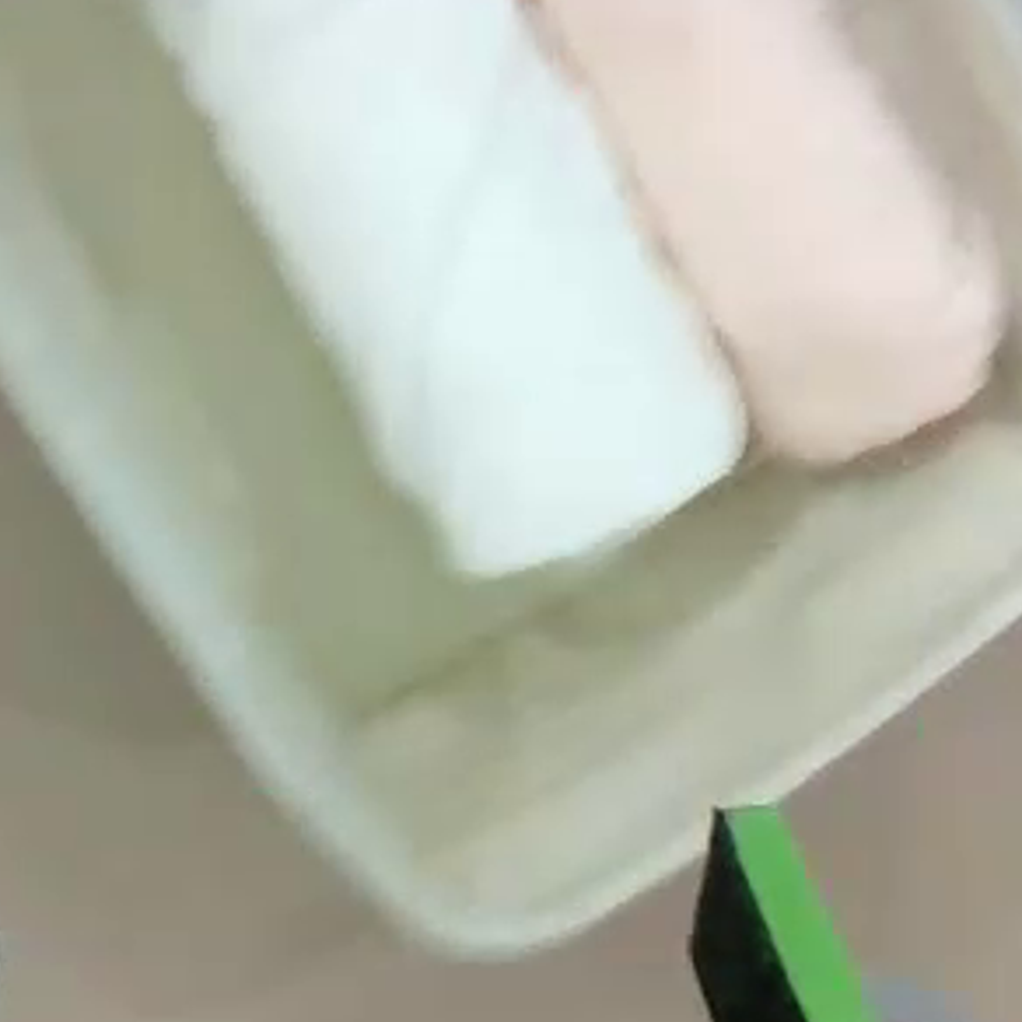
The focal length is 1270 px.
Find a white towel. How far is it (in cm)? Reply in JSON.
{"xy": [540, 383], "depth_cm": 27.0}
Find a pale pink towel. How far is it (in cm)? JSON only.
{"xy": [841, 278], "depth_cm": 27.2}
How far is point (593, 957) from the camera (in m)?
0.365
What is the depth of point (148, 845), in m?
0.346
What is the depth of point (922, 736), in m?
0.375
